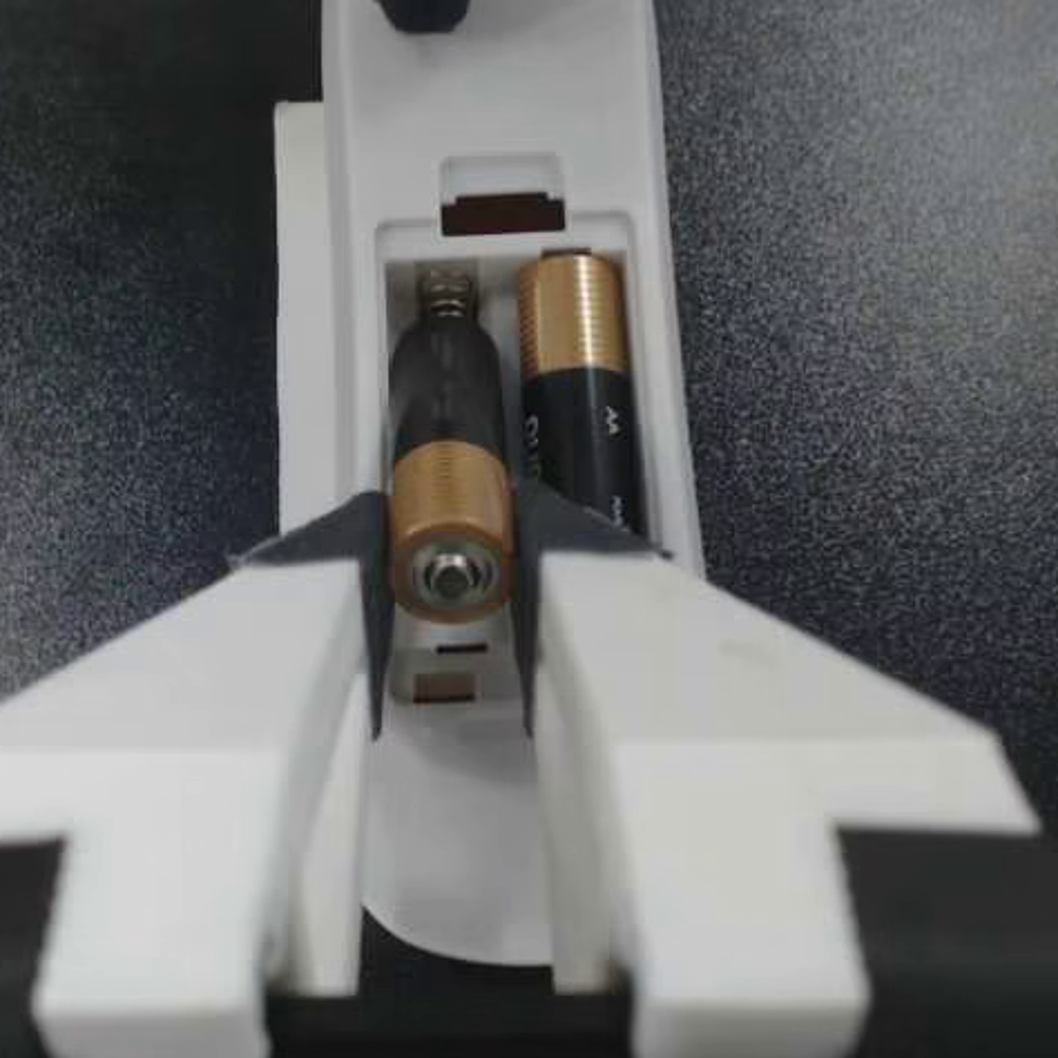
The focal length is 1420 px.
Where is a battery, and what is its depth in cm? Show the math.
Location: (576, 391)
Opposite edges: (522, 402), (633, 390)
Size in pixels = sqrt((633 - 522)**2 + (402 - 390)**2) = 112 px
Actual size ~ 1.4 cm
Depth = focal length * actual size / size in pixels = 1420 * 1.4 / 112 = 17.7 cm
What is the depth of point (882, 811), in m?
0.064
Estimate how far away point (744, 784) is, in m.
0.066
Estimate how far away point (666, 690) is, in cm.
7.6
